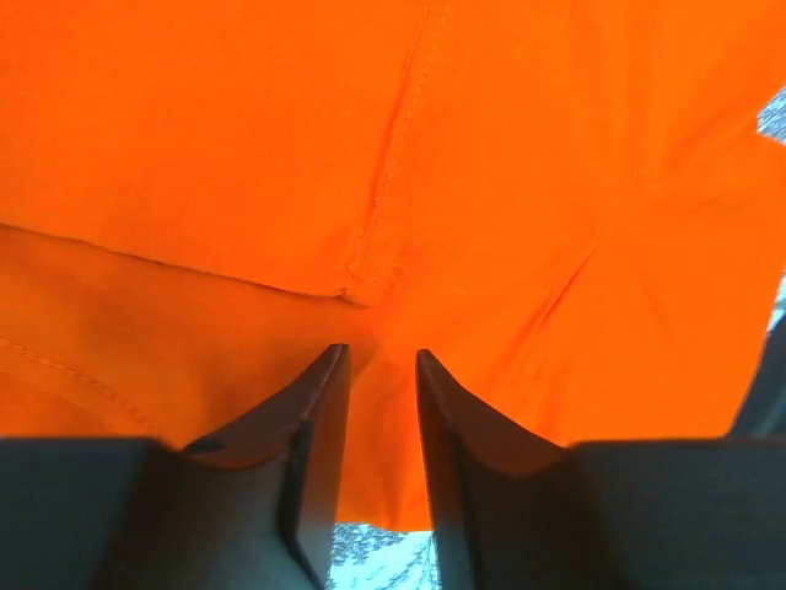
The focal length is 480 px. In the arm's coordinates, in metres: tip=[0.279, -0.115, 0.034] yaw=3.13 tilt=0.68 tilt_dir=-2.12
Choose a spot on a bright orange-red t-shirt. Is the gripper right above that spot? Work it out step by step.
Bright orange-red t-shirt: pixel (531, 191)
Spot straight below the gripper: (357, 335)
Error right in the picture ≈ 0.067 m
Error up in the picture ≈ 0.047 m
Picture right, in the arm's axes = (cos(yaw), sin(yaw)) = (cos(3.13), sin(3.13)) = (-1.000, 0.012)
Picture up, in the arm's axes = (-sin(yaw), cos(yaw)) = (-0.012, -1.000)
Move = error right · picture right + error up · picture up = 0.067 · (-1.000, 0.012) + 0.047 · (-0.012, -1.000) = (-0.068, -0.046) m
New position = tip + move = (0.279, -0.115) + (-0.068, -0.046) = (0.211, -0.161) m
Length of the move = √((-0.068)² + (-0.046)²) = 0.082 m
Lined up (within 0.02 m)? 0.082 ≥ 0.02, so no
